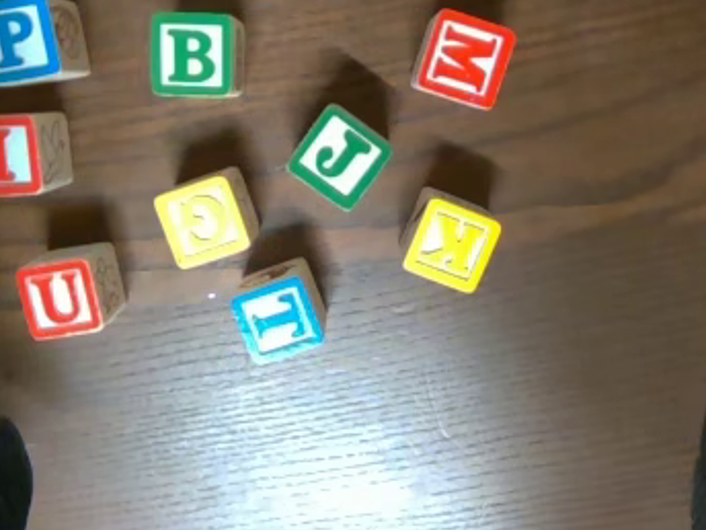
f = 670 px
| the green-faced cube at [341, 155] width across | 1.2 inches |
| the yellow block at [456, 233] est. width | 1.3 inches |
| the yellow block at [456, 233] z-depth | 10.1 inches |
